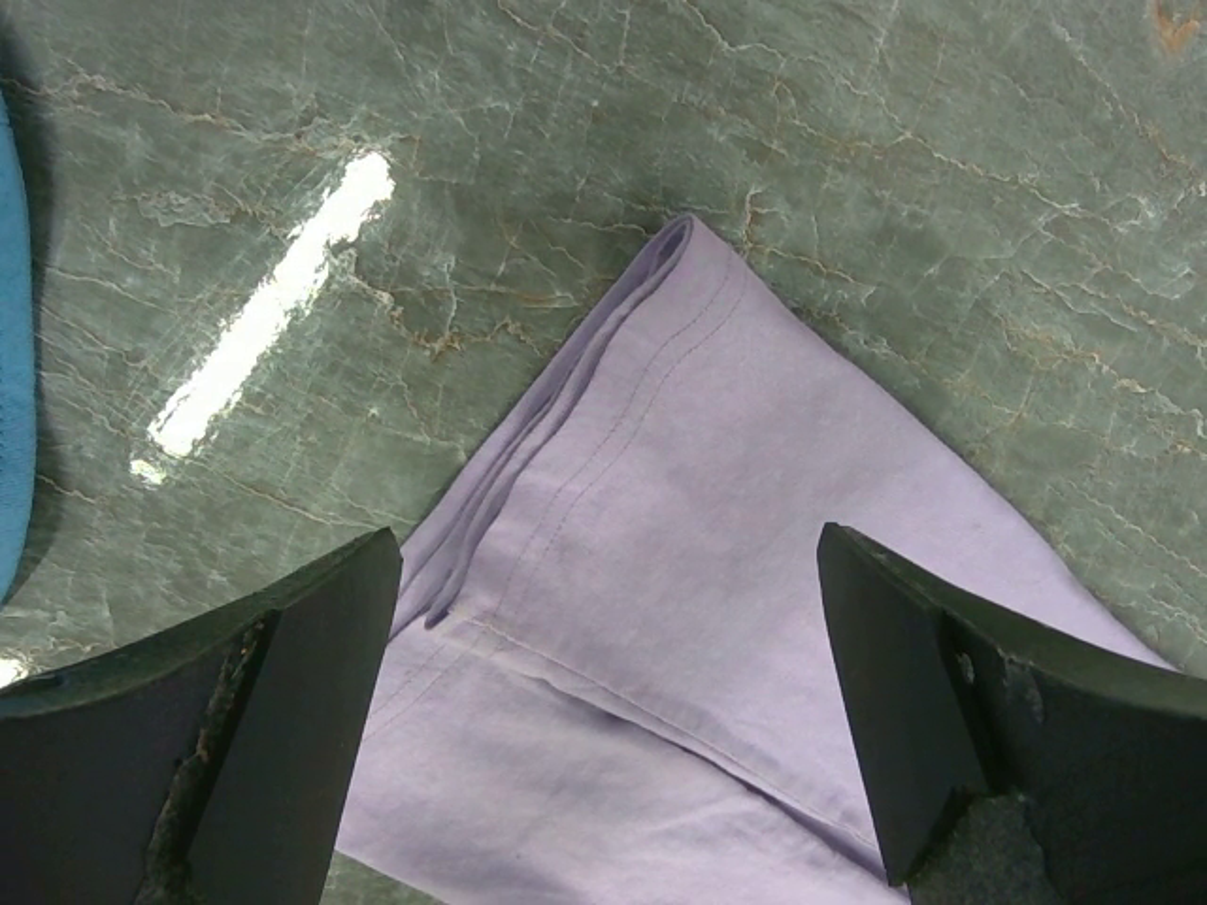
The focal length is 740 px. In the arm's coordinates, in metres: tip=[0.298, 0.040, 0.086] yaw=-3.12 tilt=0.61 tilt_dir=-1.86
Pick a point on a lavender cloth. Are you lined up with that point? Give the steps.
Lavender cloth: pixel (613, 726)
Where the gripper would land if it went straight down: (555, 445)
Gap right in the picture ≈ 0.016 m
Gap up in the picture ≈ -0.098 m
Picture right, in the arm's axes = (cos(yaw), sin(yaw)) = (cos(-3.12), sin(-3.12)) = (-1.000, -0.022)
Picture up, in the arm's axes = (-sin(yaw), cos(yaw)) = (0.022, -1.000)
Move = gap right × picture right + gap up × picture up = 0.016 × (-1.000, -0.022) + (-0.098) × (0.022, -1.000) = (-0.018, 0.098) m
Target = tip + move = (0.298, 0.040) + (-0.018, 0.098) = (0.280, 0.138) m
Distance to move = √((-0.018)² + 0.098²) = 0.100 m
Lined up (within 0.02 m)? 0.100 ≥ 0.02, so no
